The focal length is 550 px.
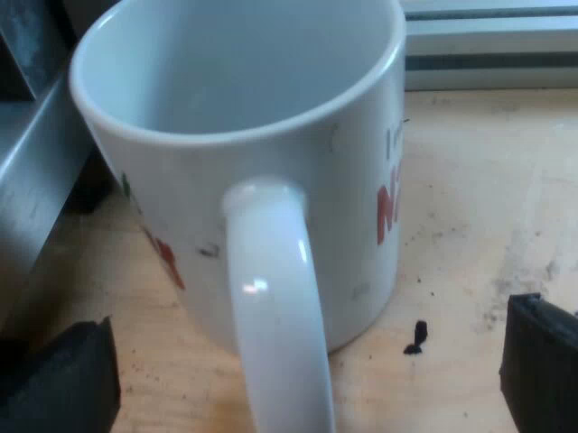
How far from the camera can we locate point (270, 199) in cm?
11.6

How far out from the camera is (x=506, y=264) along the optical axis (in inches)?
7.82

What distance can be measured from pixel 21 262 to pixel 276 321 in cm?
12.3

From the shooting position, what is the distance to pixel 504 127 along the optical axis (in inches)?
9.64

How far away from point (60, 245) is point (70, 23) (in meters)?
0.088

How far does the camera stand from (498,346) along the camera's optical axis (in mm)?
179

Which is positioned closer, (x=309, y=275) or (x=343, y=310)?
(x=309, y=275)

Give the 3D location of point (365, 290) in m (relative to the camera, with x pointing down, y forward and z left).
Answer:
(0.020, 0.170, -0.021)

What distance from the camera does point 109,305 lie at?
0.205 metres

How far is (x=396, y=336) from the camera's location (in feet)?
0.606

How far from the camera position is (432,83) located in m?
0.263

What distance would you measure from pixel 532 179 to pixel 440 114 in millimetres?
54

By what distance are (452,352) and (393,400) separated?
2.6 centimetres

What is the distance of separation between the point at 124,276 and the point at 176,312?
1.15 inches

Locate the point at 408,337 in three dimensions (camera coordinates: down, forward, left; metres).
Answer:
(0.037, 0.184, -0.037)

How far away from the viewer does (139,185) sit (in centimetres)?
13.0

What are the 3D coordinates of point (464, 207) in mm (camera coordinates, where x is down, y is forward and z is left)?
(-8, 218, -66)

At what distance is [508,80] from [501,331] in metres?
0.130

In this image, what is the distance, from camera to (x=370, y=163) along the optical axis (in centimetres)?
13.3

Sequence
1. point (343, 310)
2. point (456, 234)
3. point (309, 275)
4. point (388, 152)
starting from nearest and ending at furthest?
1. point (309, 275)
2. point (388, 152)
3. point (343, 310)
4. point (456, 234)

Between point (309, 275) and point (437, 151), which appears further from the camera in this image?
point (437, 151)

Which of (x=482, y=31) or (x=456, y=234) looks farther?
(x=482, y=31)

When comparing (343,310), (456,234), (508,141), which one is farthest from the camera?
(508,141)
